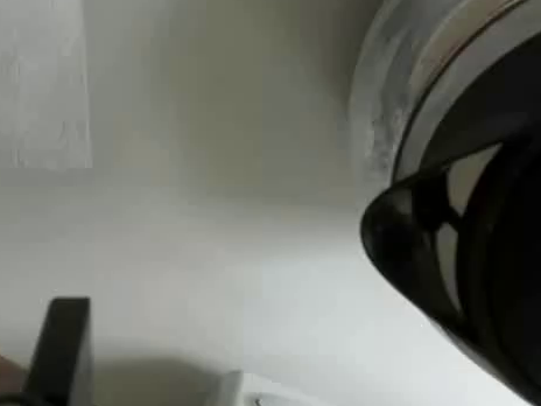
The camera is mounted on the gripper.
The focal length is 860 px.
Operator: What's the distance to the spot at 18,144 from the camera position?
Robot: around 0.454 m
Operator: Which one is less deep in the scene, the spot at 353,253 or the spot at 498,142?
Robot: the spot at 498,142
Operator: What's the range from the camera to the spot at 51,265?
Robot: around 0.481 m
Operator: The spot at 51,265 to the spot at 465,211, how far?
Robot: around 0.314 m
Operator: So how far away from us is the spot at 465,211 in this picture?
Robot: around 0.222 m
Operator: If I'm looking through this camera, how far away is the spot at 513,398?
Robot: around 0.479 m
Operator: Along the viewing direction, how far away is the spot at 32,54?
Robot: around 0.432 m
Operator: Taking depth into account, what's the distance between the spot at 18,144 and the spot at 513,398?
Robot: around 0.301 m
